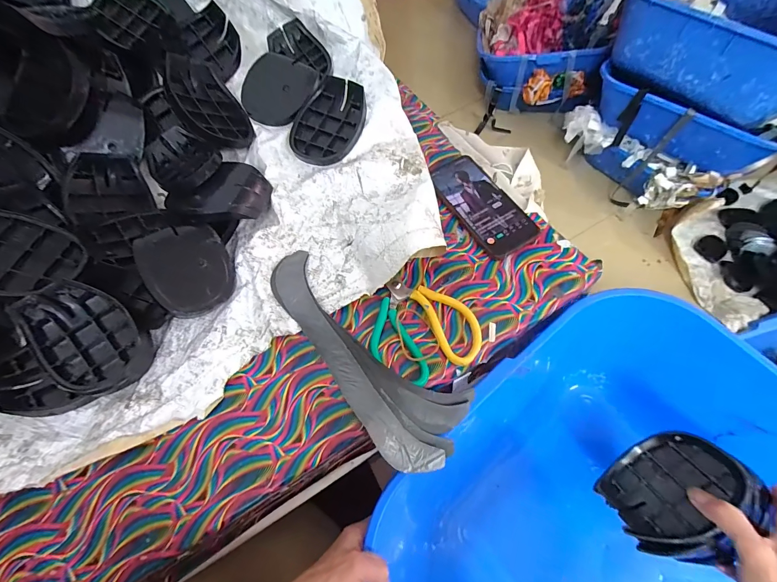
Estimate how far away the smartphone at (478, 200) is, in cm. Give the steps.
Opposite edges: (438, 164), (520, 247)
Actual size across the view ≈ 15.6 cm
Size in pixels = √((520 − 438)² + (247 − 164)²) = 117 px
Focal length ≈ 340 px
Distance = focal length × actual size / size in pixels = 340 × 15.6 / 117 = 45.3 cm
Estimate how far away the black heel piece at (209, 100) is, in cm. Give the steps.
Opposite edges: (167, 53), (247, 147)
Actual size across the view ≈ 16.9 cm
Size in pixels = √((247 − 167)² + (147 − 53)²) = 123 px
Distance = focal length × actual size / size in pixels = 340 × 16.9 / 123 = 46.7 cm
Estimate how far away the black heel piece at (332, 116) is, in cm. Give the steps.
Opposite edges: (359, 84), (302, 160)
Actual size across the view ≈ 13.7 cm
Size in pixels = √((359 − 302)² + (160 − 84)²) = 95 px
Distance = focal length × actual size / size in pixels = 340 × 13.7 / 95 = 49.0 cm
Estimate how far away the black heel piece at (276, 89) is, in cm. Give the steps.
Opposite edges: (291, 59), (259, 123)
Actual size across the view ≈ 10.5 cm
Size in pixels = √((291 − 259)² + (123 − 59)²) = 72 px
Distance = focal length × actual size / size in pixels = 340 × 10.5 / 72 = 49.6 cm
